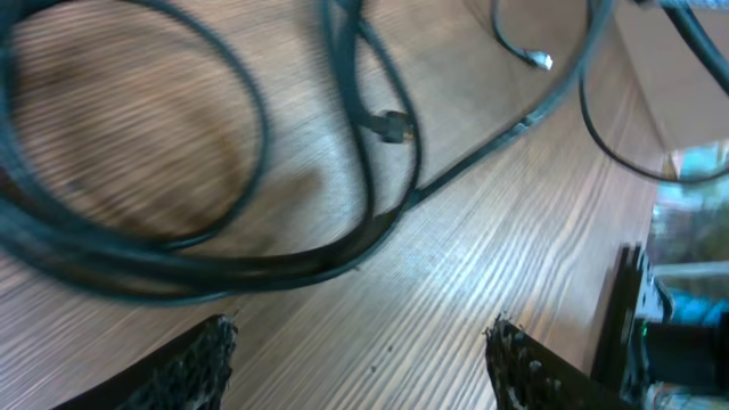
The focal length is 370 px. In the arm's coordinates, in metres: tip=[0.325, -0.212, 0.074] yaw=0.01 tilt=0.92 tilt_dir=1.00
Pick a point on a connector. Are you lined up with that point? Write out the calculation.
Connector: at (540, 58)
Spot straight below the gripper: (246, 323)
Error right in the picture ≈ 0.311 m
Error up in the picture ≈ 0.280 m
Picture right, in the arm's axes = (cos(yaw), sin(yaw)) = (cos(0.01), sin(0.01)) = (1.000, 0.010)
Picture up, in the arm's axes = (-sin(yaw), cos(yaw)) = (-0.010, 1.000)
Move = error right × picture right + error up × picture up = 0.311 × (1.000, 0.010) + 0.280 × (-0.010, 1.000) = (0.308, 0.283) m
New position = tip + move = (0.325, -0.212) + (0.308, 0.283) = (0.633, 0.071) m
Distance to move = √(0.308² + 0.283²) = 0.418 m
Lined up (within 0.02 m)? 0.418 ≥ 0.02, so no
